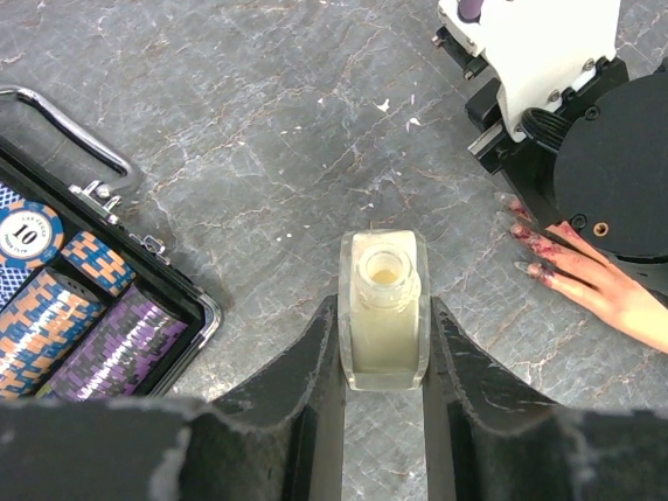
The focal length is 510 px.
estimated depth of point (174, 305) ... 306 millimeters
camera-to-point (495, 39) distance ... 176 millimeters
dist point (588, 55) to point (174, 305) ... 252 millimeters
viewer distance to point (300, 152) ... 360 millimeters
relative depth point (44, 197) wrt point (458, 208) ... -57 millimeters
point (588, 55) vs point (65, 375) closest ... point (588, 55)
